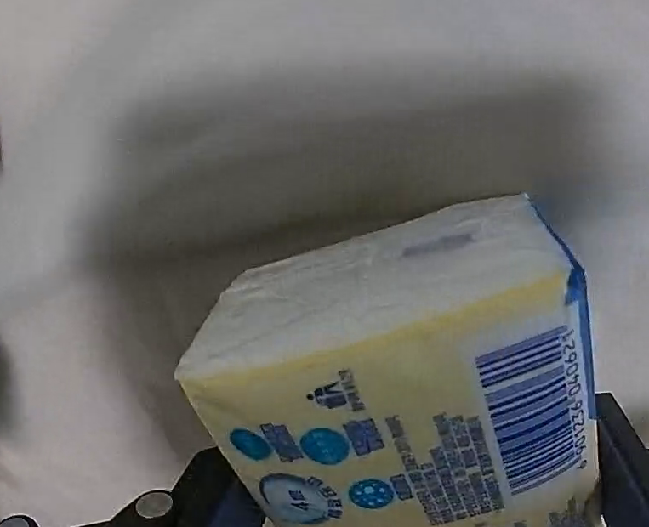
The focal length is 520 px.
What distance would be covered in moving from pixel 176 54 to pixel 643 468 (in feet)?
0.395

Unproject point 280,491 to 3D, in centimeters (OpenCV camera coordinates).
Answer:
(-0.9, 3.9, 8.5)

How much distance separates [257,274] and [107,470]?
0.117 metres

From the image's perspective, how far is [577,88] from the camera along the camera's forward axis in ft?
0.276

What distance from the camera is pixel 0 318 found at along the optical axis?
0.152m

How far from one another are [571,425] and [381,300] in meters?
0.037

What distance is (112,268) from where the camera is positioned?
0.421ft

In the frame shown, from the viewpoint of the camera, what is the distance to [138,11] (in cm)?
9.9

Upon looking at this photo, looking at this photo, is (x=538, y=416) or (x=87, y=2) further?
(x=87, y=2)

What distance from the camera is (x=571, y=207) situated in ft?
0.307

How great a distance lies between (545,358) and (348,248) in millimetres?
45

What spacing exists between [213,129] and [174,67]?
0.016 meters

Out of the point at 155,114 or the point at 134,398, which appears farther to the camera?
the point at 134,398

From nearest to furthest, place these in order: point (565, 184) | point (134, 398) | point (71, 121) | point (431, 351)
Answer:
point (431, 351) < point (565, 184) < point (71, 121) < point (134, 398)

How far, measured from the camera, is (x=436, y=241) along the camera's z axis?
0.089 meters

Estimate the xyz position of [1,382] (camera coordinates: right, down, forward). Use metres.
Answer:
(-0.125, 0.043, 0.167)

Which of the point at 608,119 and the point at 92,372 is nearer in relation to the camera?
the point at 608,119

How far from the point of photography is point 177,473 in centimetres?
15.7

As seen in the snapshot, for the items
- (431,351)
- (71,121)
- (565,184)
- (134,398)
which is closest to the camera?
(431,351)

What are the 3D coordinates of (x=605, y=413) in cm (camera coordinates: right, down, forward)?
(5.5, 3.0, 9.0)

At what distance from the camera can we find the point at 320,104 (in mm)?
98

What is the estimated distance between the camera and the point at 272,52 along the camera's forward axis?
0.316 feet

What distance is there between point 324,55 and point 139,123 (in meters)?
0.045
